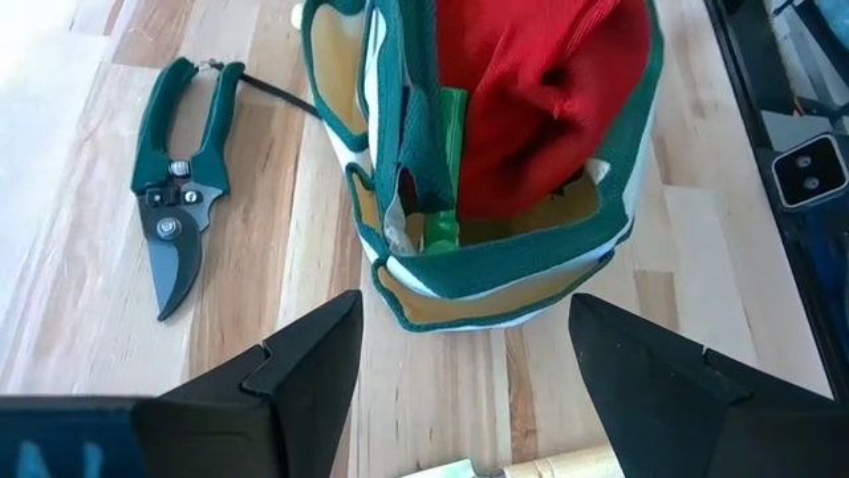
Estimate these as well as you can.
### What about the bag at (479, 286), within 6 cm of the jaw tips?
Yes.

